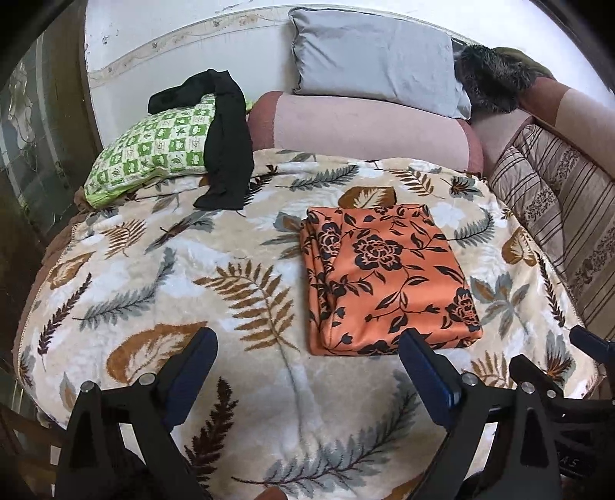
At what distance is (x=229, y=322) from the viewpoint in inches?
11.61

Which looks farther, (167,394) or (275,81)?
(275,81)

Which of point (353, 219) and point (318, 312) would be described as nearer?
point (318, 312)

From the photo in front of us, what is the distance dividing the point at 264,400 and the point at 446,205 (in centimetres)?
57.2

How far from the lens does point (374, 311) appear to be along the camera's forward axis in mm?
263

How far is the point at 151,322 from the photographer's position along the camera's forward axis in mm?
279

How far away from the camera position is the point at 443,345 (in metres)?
0.250

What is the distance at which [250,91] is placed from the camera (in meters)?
0.711

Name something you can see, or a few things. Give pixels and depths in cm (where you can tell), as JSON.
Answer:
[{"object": "black garment", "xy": [227, 142], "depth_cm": 49.9}, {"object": "grey pillow", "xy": [377, 58]}, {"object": "green pillow", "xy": [154, 154], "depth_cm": 45.2}]

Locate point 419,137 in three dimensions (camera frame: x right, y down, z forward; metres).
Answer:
(0.344, -0.384, 0.581)

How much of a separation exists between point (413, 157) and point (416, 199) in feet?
0.601

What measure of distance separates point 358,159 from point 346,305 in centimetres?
51.5

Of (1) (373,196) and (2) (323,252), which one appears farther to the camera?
(1) (373,196)

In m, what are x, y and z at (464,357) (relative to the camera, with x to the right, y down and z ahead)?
(0.215, 0.126, 0.250)

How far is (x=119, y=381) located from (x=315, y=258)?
328 mm

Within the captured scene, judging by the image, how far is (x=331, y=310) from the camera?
0.837 ft

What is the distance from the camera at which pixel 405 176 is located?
575 mm

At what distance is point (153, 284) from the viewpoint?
12.76 inches
